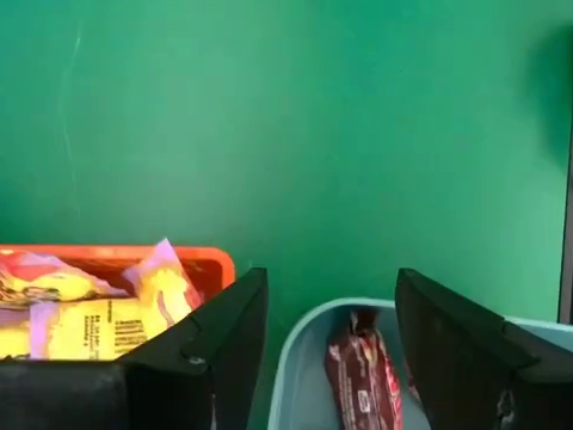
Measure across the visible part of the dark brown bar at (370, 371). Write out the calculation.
True size: about 3.2 cm
Endpoints: (331, 384), (393, 364)
Apparent size = sqrt((393 - 331)^2 + (384 - 364)^2) = 65 px
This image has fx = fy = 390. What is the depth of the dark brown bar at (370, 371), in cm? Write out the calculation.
Distance = focal length * true size / apparent size = 390 * 3.2 / 65 = 19.2 cm
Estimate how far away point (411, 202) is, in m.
0.22
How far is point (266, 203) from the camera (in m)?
0.22
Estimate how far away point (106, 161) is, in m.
0.21
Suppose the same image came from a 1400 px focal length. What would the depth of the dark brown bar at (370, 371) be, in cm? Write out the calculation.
Distance = focal length * true size / apparent size = 1400 * 3.2 / 65 = 68.9 cm
